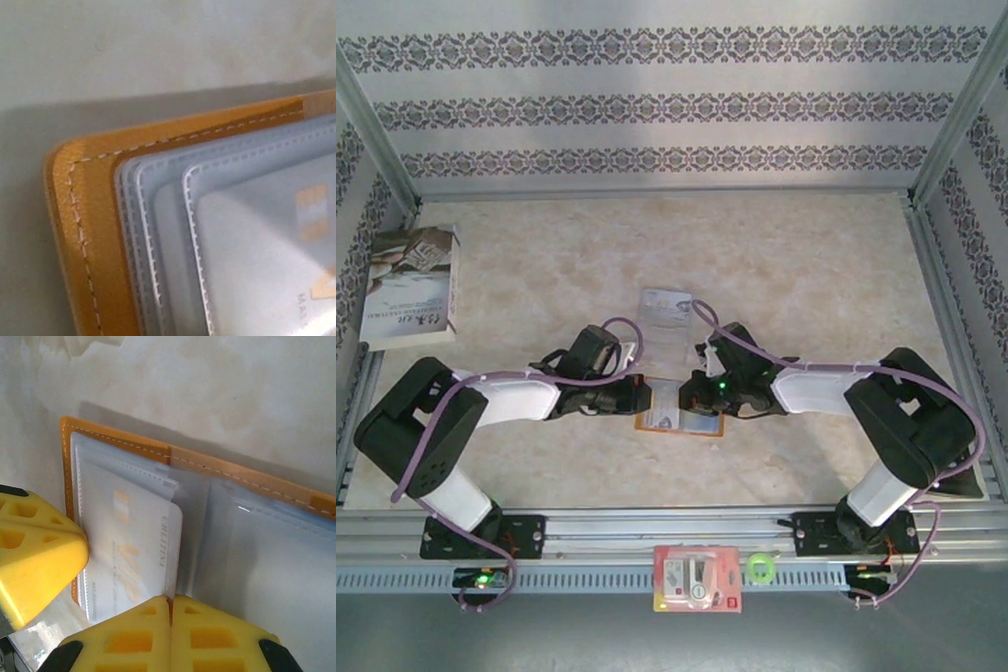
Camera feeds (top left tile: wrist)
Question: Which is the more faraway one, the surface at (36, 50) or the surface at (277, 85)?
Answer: The surface at (277, 85)

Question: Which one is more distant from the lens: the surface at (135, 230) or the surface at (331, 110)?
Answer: The surface at (331, 110)

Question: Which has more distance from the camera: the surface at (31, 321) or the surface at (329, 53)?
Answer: The surface at (329, 53)

